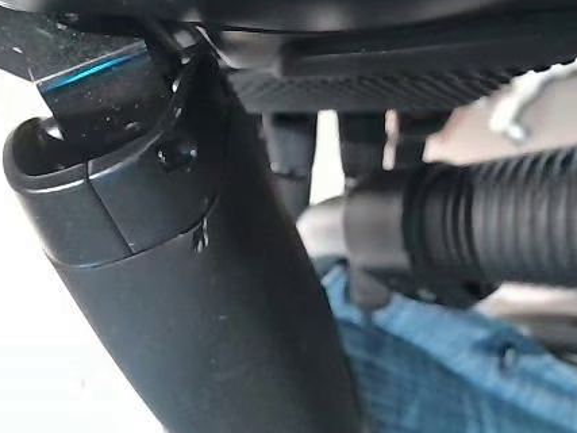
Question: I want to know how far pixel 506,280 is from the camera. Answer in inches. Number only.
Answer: 3.1

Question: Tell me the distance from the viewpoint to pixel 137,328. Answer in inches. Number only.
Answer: 2.4

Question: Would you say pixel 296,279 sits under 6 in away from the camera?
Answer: Yep.

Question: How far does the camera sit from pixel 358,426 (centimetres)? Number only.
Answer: 8.1

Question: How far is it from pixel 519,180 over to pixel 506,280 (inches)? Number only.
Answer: 0.8

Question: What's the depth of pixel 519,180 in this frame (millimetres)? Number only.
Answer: 72

